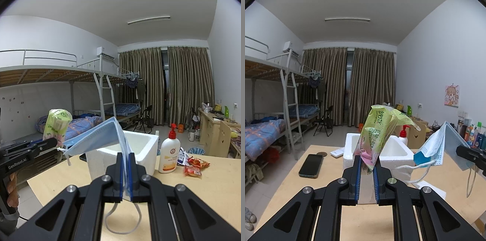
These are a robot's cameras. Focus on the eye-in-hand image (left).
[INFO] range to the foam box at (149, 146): 1.0 ft
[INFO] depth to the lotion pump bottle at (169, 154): 1.2 ft
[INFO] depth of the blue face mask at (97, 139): 0.5 ft
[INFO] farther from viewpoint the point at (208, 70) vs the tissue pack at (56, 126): the point at (208, 70)
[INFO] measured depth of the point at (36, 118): 6.0 ft
